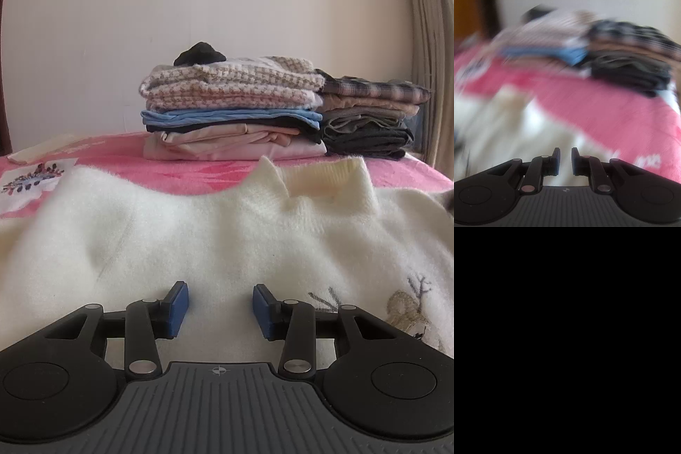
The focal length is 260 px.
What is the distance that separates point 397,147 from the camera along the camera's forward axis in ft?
1.36

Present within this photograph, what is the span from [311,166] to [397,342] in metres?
0.24

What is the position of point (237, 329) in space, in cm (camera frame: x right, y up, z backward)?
(0.6, -5.4, -13.3)

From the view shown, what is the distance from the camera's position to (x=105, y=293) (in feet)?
0.46

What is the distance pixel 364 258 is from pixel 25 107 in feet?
5.74

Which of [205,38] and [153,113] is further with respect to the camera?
[205,38]

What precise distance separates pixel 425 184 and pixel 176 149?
1.324ft

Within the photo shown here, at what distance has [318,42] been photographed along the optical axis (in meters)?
1.09

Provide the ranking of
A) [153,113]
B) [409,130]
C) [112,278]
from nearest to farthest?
1. [112,278]
2. [153,113]
3. [409,130]

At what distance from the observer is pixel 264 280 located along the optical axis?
163 mm

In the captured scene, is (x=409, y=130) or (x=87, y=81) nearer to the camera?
(x=409, y=130)

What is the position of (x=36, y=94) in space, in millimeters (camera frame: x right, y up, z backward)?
(-1089, 773, -1076)

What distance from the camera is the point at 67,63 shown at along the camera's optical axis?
1022mm

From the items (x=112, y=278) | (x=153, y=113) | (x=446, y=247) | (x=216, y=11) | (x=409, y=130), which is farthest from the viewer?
(x=216, y=11)

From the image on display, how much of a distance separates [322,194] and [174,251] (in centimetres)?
16.2

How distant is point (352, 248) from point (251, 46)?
1.30m

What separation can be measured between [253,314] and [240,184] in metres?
0.14

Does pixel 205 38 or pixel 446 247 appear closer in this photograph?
pixel 446 247

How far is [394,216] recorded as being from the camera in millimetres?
232

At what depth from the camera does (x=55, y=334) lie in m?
0.07

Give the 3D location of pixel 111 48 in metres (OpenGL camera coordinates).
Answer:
(-0.588, 0.921, -1.028)

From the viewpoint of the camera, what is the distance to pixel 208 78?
33.3cm

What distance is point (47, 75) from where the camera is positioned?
103.4cm
